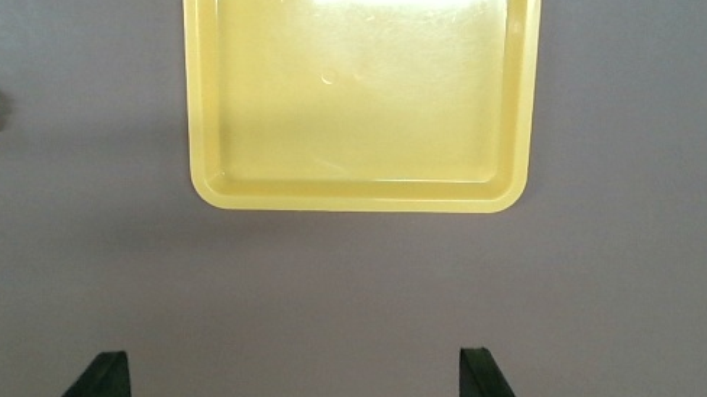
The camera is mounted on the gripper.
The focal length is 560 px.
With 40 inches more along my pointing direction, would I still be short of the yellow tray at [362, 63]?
no

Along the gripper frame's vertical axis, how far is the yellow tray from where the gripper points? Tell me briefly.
4.1 inches up in the tool frame.

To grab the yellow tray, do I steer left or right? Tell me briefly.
Confirmed: right.

